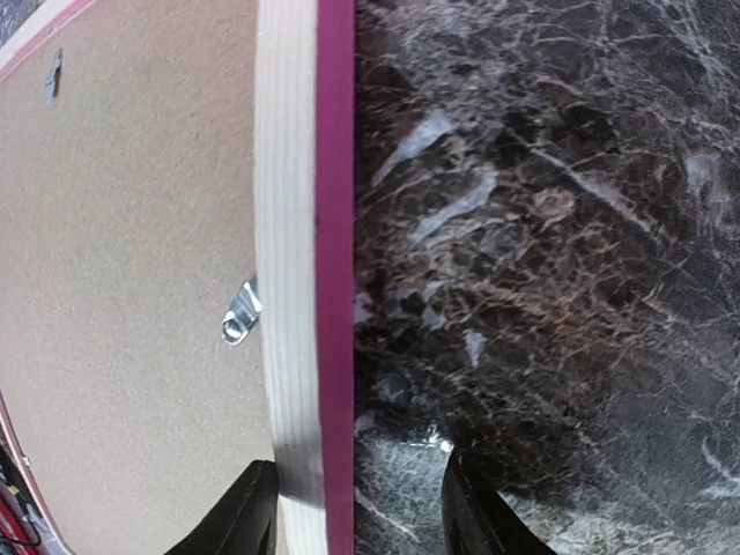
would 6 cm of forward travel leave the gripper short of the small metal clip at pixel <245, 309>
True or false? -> False
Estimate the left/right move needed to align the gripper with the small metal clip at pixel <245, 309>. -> Left 0.033 m
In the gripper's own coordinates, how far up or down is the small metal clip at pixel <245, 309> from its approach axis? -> Up 0.032 m
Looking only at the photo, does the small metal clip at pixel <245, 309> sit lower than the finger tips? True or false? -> False
